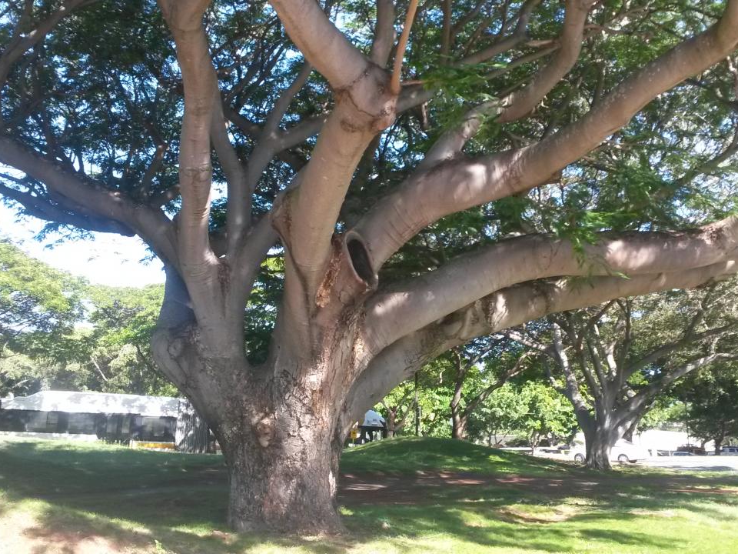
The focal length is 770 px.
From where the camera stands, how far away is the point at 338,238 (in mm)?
8265

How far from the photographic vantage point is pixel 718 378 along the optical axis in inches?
1478

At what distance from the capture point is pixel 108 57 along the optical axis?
1230 cm

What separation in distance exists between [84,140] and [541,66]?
24.9ft

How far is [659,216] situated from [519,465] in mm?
14616

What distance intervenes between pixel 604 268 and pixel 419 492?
24.9ft

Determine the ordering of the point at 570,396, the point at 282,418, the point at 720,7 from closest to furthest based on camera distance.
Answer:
the point at 282,418
the point at 720,7
the point at 570,396

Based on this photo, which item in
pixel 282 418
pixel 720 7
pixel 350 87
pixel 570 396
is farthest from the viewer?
pixel 570 396

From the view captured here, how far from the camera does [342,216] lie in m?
11.2

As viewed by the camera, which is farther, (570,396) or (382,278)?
(570,396)

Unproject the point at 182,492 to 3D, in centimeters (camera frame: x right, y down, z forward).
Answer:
(-304, 351, 1266)

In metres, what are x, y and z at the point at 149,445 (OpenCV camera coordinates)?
(-10.13, 7.81, 35.95)

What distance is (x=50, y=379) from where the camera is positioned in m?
61.5

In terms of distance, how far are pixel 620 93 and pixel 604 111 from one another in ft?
0.76

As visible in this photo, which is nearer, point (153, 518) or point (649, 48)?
point (153, 518)

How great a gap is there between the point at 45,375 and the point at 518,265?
55.5 metres

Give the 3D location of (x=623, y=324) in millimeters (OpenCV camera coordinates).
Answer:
(7817, 1450, 23192)

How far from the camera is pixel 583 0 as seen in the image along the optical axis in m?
7.99

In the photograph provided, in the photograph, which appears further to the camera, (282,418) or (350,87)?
(282,418)

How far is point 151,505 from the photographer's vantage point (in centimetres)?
1043

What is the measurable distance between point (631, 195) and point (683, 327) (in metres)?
15.8

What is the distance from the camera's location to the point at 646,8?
1071 centimetres

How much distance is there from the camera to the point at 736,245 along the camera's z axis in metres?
8.98
